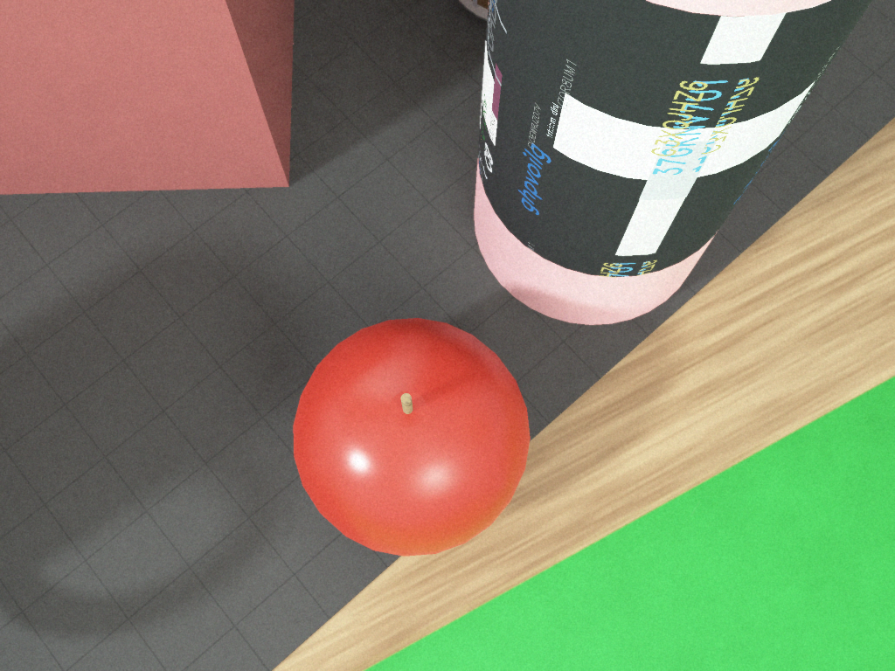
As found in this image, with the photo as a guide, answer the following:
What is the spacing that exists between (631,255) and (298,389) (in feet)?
0.365

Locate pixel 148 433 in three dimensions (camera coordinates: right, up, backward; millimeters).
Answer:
(-92, -30, -276)

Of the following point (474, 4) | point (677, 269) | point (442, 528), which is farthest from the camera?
point (474, 4)

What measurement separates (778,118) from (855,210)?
0.447 feet

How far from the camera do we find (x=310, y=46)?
32.1 centimetres

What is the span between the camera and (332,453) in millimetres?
220

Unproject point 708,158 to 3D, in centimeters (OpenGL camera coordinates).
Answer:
(5.5, 3.7, -19.0)

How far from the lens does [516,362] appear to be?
28.3 cm

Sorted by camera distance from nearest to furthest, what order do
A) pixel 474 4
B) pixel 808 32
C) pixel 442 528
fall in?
pixel 808 32, pixel 442 528, pixel 474 4

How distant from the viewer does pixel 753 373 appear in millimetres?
284

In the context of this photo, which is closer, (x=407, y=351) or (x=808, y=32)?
(x=808, y=32)

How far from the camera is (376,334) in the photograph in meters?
0.233

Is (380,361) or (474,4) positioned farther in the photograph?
(474,4)

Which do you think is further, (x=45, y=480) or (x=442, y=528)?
(x=45, y=480)

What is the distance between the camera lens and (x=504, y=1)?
179 millimetres

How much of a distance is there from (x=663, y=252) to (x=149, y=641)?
18.0 centimetres

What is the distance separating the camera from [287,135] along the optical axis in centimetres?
30.2

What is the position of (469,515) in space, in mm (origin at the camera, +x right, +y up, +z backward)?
(6, -45, -224)

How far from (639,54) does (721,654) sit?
30.95 inches

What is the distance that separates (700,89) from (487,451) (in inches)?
3.93

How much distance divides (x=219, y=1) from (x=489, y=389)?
0.114 metres

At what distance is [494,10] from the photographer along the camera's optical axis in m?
0.190

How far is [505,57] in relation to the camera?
0.192 meters
